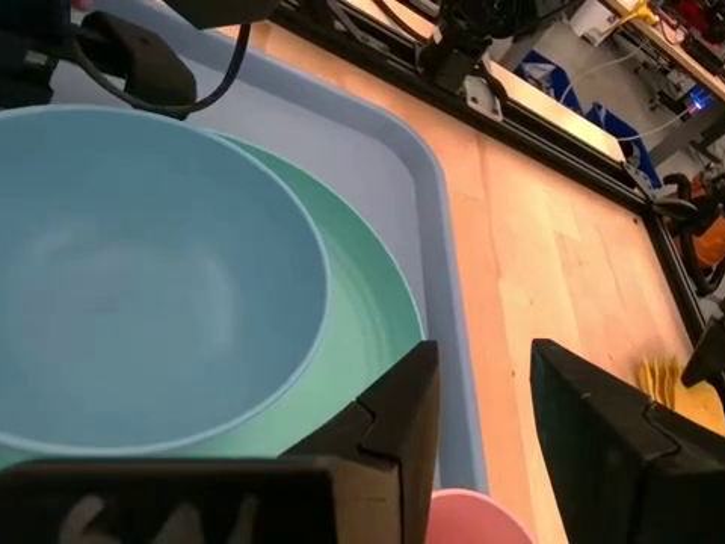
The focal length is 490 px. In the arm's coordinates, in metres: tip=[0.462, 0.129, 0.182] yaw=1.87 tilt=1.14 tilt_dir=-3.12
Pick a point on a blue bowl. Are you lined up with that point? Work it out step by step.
Blue bowl: at (139, 272)
Spot straight below the gripper: (253, 532)
Error right in the image ≈ -0.089 m
Error up in the image ≈ 0.101 m
Image right, in the arm's axes = (cos(yaw), sin(yaw)) = (cos(1.87), sin(1.87)) = (-0.295, 0.956)
Image up, in the arm's axes = (-sin(yaw), cos(yaw)) = (-0.956, -0.295)
Move = error right * image right + error up * image up = -0.089 * (-0.295, 0.956) + 0.101 * (-0.956, -0.295) = (-0.070, -0.115) m
Target = tip + move = (0.462, 0.129) + (-0.070, -0.115) = (0.392, 0.014) m
Distance to move = sqrt((-0.070)^2 + (-0.115)^2) = 0.135 m
Lined up (within 0.02 m)? 0.135 >= 0.02, so no
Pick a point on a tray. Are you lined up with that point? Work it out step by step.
Tray: at (284, 111)
Spot straight below the gripper: (253, 532)
Error right in the image ≈ -0.052 m (as if seen from straight overhead; perspective puts the point's pixel right of the landing spot)
Error up in the image ≈ 0.299 m
Image right, in the arm's axes = (cos(yaw), sin(yaw)) = (cos(1.87), sin(1.87)) = (-0.295, 0.956)
Image up, in the arm's axes = (-sin(yaw), cos(yaw)) = (-0.956, -0.295)
Move = error right * image right + error up * image up = -0.052 * (-0.295, 0.956) + 0.299 * (-0.956, -0.295) = (-0.271, -0.138) m
Target = tip + move = (0.462, 0.129) + (-0.271, -0.138) = (0.191, -0.009) m
Distance to move = sqrt((-0.271)^2 + (-0.138)^2) = 0.304 m
Lined up (within 0.02 m)? 0.304 >= 0.02, so no
